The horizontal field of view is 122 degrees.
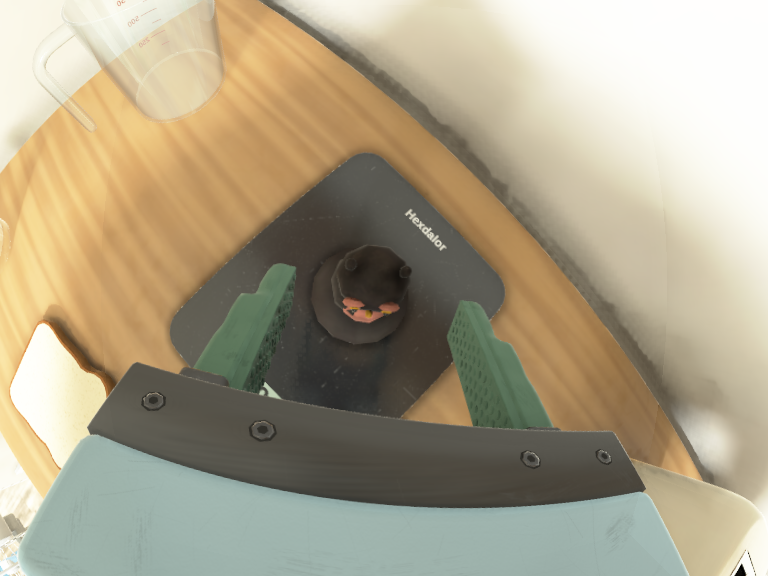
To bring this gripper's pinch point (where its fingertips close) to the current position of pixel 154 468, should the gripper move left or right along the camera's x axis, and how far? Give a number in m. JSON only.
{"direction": "left", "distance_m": 0.030}

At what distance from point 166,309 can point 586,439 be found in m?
0.28

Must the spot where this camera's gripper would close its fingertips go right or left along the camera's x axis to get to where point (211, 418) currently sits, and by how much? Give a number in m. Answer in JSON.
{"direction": "left", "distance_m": 0.026}

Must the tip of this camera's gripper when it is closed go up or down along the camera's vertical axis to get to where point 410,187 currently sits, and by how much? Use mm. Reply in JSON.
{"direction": "up", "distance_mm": 86}

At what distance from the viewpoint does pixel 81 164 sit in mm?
252

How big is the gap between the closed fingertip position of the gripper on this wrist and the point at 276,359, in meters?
0.12

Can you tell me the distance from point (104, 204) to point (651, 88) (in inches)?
16.78

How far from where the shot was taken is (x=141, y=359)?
24.0cm

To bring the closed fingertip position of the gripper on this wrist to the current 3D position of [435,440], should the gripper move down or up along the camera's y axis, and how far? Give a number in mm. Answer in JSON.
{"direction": "down", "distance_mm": 22}

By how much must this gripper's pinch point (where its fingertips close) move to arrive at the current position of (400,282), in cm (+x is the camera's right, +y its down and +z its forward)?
(1.1, -0.9, 2.0)

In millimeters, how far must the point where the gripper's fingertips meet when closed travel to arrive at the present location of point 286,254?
126

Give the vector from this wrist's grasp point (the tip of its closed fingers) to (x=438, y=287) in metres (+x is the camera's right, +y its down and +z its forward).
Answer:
(0.044, -0.007, 0.116)

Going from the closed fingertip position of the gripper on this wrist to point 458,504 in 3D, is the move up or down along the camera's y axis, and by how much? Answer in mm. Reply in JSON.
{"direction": "down", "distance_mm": 28}

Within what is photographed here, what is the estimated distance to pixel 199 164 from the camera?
0.893 ft

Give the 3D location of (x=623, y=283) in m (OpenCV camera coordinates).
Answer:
(0.225, -0.004, 0.288)

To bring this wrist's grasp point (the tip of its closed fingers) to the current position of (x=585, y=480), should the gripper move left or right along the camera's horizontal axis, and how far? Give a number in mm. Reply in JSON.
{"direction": "right", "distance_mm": 44}

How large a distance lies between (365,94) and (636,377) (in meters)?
0.40

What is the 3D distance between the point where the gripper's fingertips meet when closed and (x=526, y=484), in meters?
0.11

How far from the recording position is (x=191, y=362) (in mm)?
231

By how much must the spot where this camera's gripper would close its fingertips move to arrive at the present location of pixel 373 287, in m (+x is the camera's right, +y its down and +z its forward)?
(-0.001, -0.007, 0.014)
